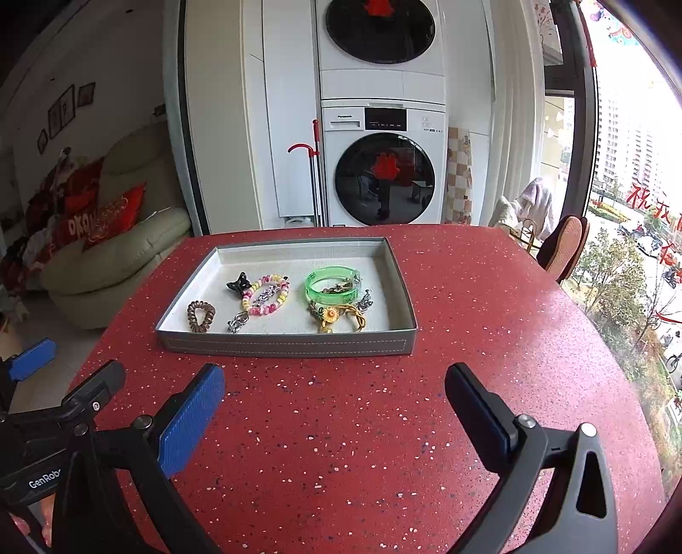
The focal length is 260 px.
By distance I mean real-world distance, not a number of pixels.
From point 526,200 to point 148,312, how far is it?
1059 millimetres

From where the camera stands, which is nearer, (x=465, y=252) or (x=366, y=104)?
(x=465, y=252)

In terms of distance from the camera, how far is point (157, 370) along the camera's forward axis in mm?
248

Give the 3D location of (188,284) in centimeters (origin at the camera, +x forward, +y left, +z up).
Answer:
(33.5, 20.7, 1.0)

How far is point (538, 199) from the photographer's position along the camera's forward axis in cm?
63.6

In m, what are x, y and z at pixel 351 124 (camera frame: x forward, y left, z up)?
(1.023, -0.081, 0.763)

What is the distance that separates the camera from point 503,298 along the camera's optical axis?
322 millimetres

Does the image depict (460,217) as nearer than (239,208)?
No

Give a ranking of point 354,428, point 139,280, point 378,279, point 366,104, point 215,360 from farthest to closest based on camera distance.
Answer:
point 366,104 → point 139,280 → point 378,279 → point 215,360 → point 354,428

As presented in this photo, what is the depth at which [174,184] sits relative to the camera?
44.97 inches

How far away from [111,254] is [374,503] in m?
1.161

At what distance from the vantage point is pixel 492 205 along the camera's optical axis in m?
1.043

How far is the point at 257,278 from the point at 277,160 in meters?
1.021

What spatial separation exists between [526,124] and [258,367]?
1232mm

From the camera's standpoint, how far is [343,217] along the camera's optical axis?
1.305 meters

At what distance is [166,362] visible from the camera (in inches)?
10.16

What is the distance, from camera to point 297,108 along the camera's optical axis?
1012 millimetres
